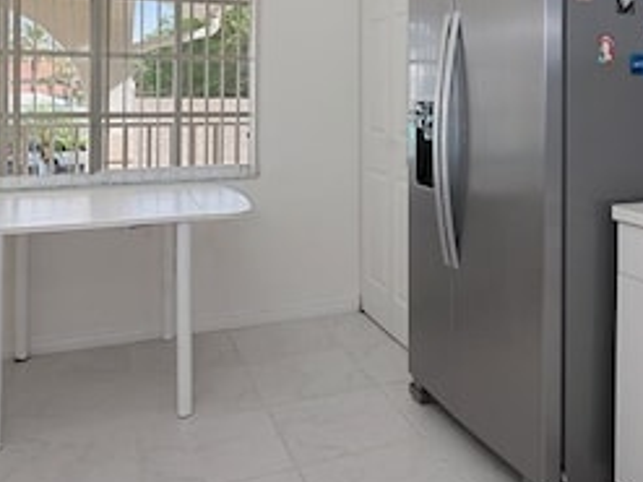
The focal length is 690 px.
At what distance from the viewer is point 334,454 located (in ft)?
8.55

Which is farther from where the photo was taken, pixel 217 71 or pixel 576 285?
pixel 217 71

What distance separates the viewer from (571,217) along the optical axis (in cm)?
196

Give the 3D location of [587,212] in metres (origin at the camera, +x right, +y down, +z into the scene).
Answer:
(0.80, -0.09, 1.97)

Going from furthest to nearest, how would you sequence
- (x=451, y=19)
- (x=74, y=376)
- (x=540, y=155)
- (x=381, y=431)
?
(x=74, y=376)
(x=381, y=431)
(x=451, y=19)
(x=540, y=155)

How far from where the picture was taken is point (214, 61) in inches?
149

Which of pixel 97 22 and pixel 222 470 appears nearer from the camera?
pixel 222 470

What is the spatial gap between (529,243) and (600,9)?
0.73 m

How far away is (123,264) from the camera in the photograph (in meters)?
3.75

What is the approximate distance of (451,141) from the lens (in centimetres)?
233

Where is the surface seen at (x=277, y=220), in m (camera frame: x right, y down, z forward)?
(-0.22, -0.14, 3.94)

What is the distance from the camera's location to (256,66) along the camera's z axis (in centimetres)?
377

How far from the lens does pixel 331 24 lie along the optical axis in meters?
3.82

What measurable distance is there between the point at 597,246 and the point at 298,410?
147 centimetres

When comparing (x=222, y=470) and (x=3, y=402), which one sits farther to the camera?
(x=3, y=402)

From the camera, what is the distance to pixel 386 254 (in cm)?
370

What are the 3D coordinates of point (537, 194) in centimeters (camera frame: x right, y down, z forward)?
(64, -14, 195)

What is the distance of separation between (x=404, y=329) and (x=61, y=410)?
60.5 inches

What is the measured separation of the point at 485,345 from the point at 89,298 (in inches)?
87.3

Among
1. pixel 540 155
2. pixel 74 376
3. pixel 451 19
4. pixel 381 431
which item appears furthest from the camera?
pixel 74 376

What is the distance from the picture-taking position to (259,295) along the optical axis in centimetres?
399

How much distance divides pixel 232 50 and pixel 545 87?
234 centimetres

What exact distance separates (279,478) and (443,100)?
4.52 feet
